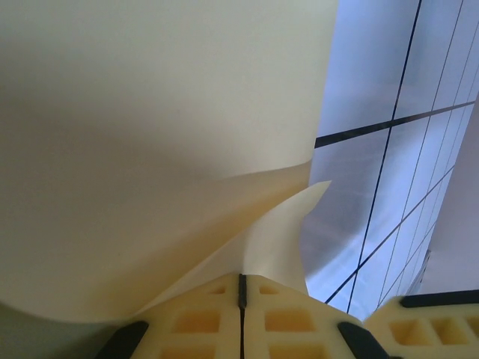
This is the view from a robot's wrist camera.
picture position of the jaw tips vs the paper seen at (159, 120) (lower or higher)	Lower.
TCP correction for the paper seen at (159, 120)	Left 1.7 centimeters; up 5.7 centimeters.
